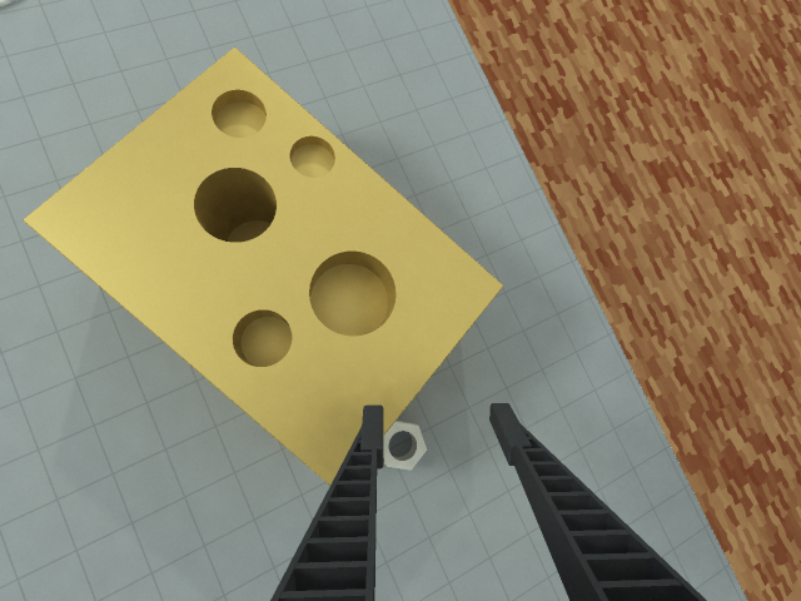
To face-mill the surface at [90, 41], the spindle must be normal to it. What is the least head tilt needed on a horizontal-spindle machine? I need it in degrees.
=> Around 90 degrees
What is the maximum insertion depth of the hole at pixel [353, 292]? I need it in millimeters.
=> Around 25 mm
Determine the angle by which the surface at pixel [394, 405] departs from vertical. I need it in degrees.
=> Around 90 degrees
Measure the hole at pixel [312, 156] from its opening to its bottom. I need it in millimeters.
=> Around 7 mm
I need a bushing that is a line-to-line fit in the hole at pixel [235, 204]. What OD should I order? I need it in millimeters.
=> Around 36 mm
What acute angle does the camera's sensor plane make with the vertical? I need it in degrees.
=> Around 76 degrees
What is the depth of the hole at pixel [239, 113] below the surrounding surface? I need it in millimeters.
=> Around 9 mm
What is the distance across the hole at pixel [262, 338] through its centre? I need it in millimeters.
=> Around 25 mm
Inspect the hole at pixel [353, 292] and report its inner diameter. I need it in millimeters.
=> Around 40 mm
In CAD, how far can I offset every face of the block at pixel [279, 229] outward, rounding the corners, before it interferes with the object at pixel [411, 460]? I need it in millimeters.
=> Around 12 mm
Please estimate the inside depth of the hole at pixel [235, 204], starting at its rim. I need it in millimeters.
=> Around 72 mm
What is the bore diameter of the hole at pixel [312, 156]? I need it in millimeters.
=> Around 22 mm
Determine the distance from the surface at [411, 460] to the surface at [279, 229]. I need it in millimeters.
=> Around 151 mm
